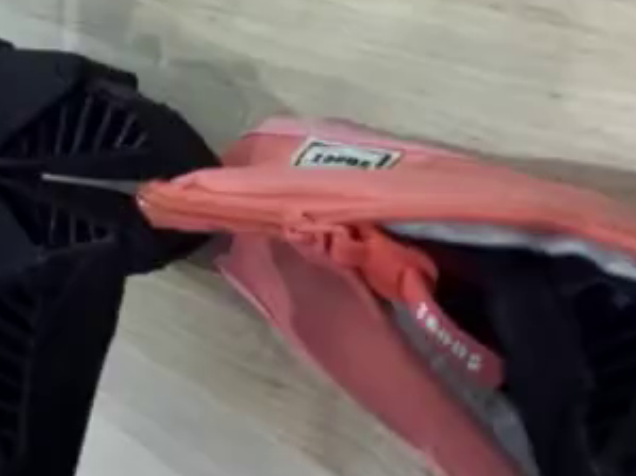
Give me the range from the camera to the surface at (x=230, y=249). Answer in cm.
30 cm.

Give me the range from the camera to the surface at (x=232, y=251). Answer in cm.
29 cm.

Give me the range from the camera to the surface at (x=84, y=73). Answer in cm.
27 cm.

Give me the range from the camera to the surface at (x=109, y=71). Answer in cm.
28 cm.

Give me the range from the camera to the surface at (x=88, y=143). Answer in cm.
28 cm.

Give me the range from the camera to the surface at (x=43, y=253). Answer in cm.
27 cm.

